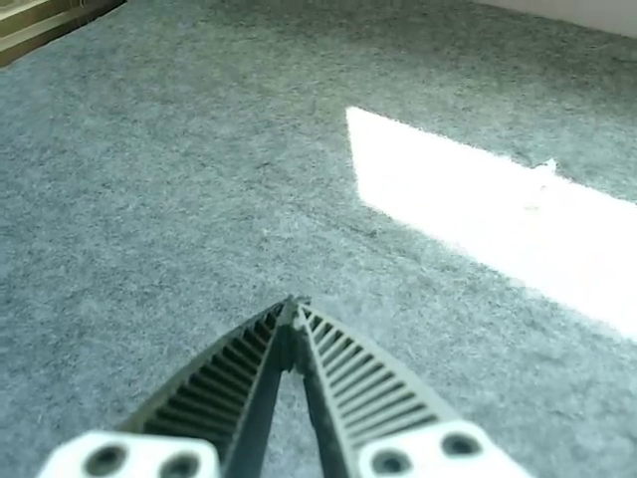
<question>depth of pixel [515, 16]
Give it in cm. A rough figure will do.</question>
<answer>40 centimetres</answer>
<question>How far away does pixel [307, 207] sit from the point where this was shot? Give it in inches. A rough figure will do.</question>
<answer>11 inches</answer>
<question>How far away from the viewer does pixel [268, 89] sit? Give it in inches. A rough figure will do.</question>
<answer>14 inches</answer>
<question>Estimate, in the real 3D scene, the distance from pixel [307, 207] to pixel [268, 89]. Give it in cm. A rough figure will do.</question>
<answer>13 centimetres</answer>
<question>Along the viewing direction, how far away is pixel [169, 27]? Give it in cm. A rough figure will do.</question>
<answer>42 centimetres</answer>
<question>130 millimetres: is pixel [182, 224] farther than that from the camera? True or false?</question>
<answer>true</answer>
